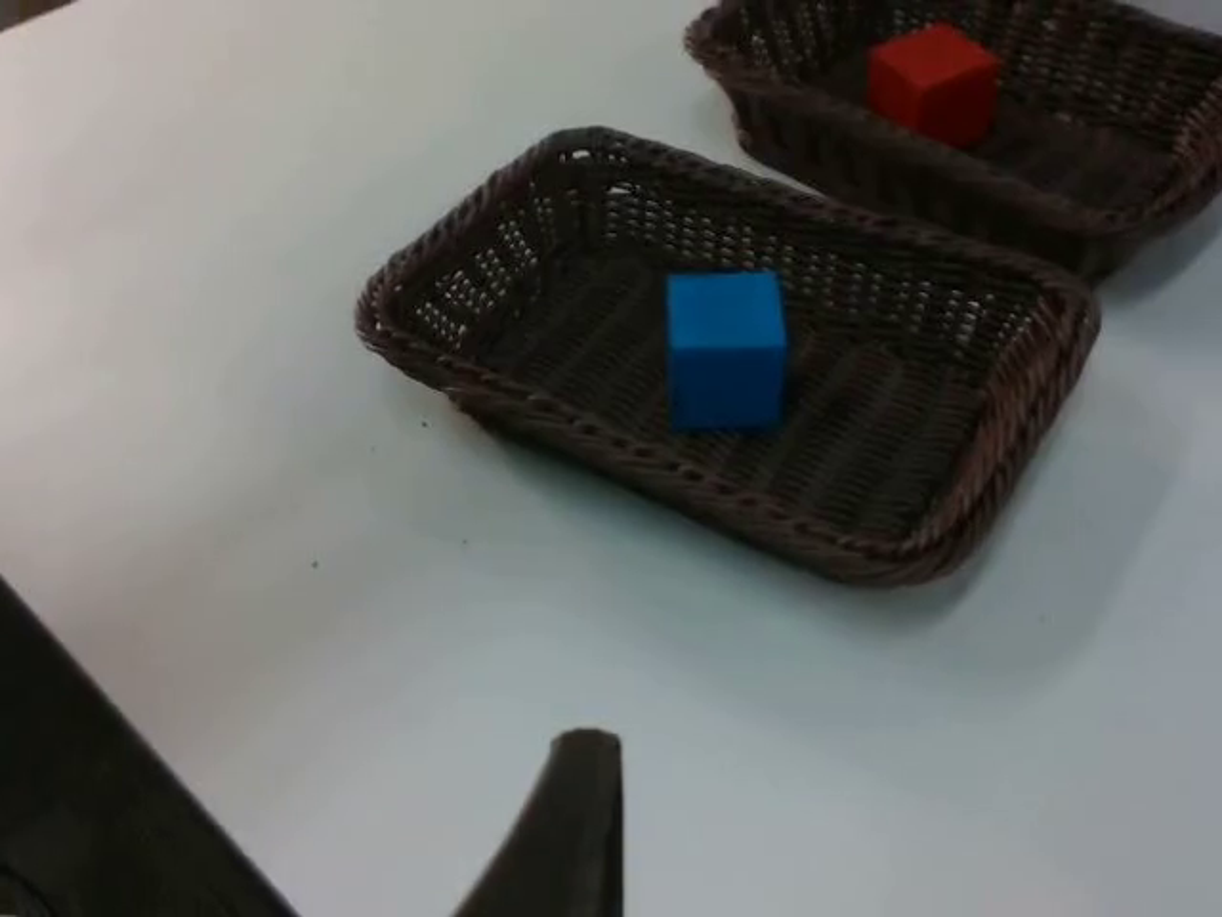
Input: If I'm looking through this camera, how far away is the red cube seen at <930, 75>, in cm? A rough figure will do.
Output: The depth is 62 cm.
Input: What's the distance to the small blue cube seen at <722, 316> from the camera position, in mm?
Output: Around 504 mm.
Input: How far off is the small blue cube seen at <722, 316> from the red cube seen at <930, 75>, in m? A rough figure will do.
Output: It comes to 0.22 m.
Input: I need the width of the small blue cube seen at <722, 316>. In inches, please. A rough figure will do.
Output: 2 in, roughly.
